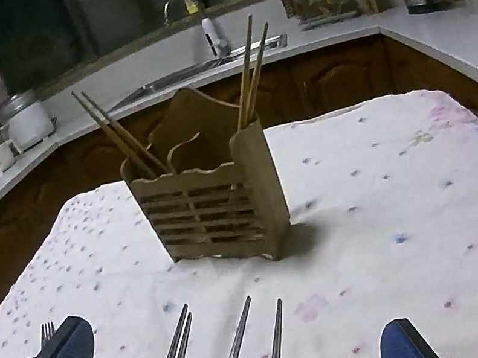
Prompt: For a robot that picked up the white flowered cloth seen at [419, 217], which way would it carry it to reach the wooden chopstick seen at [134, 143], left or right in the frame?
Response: left

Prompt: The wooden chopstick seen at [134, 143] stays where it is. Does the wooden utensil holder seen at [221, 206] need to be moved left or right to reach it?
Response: left

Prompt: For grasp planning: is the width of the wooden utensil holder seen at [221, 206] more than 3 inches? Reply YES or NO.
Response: YES

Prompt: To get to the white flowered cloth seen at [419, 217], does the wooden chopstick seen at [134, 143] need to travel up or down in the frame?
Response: down

